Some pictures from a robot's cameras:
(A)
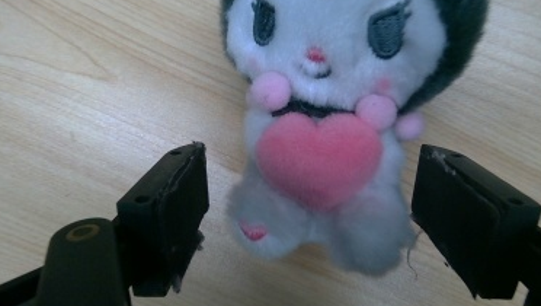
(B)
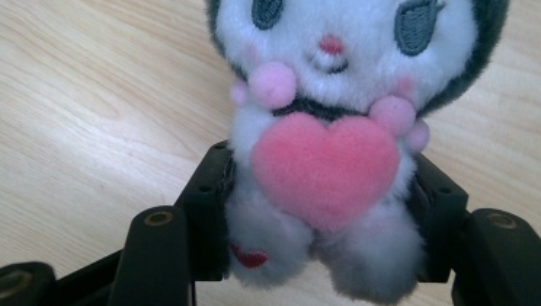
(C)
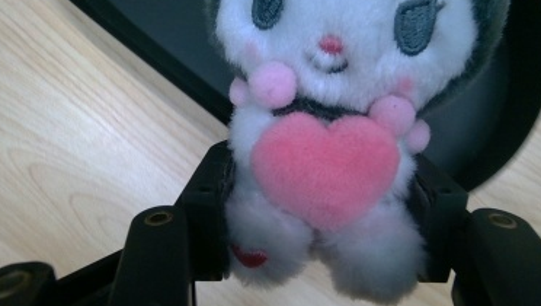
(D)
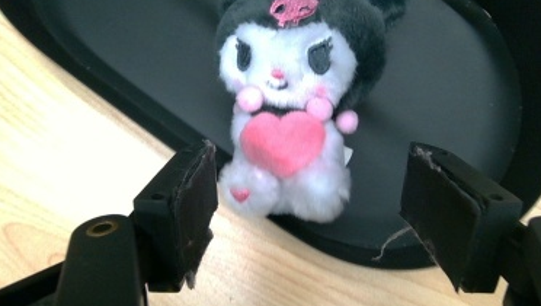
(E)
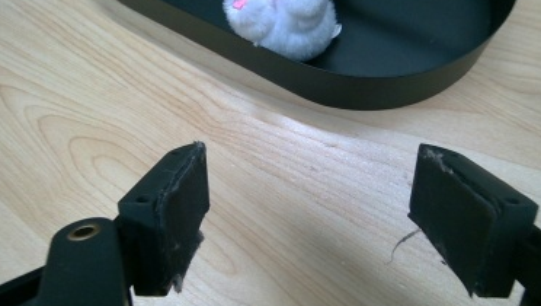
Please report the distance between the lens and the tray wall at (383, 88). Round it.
The tray wall at (383, 88) sits 0.15 m from the camera.
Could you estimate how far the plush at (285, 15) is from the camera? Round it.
The plush at (285, 15) is at a depth of 0.15 m.
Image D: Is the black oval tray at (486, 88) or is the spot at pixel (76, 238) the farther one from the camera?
Of the black oval tray at (486, 88) and the spot at pixel (76, 238), the one with the larger depth is the black oval tray at (486, 88).
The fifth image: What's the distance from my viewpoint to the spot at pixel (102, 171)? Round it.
The distance between the lens and the spot at pixel (102, 171) is 0.18 m.
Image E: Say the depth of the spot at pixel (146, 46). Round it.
The spot at pixel (146, 46) sits 0.21 m from the camera.
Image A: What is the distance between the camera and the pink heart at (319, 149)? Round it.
The distance between the camera and the pink heart at (319, 149) comes out to 0.07 m.
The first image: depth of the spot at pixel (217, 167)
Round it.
In camera coordinates, the spot at pixel (217, 167) has a depth of 0.13 m.
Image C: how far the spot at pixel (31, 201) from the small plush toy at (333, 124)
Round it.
The distance of the spot at pixel (31, 201) from the small plush toy at (333, 124) is about 0.20 m.
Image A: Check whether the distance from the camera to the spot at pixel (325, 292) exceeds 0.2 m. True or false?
False.
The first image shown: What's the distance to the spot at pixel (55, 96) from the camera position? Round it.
The spot at pixel (55, 96) has a depth from the camera of 0.13 m.
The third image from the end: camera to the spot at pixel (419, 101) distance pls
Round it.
The estimated depth of the spot at pixel (419, 101) from the camera is 0.06 m.
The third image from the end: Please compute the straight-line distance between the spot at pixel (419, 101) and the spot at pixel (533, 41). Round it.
The straight-line distance between the spot at pixel (419, 101) and the spot at pixel (533, 41) is 0.15 m.
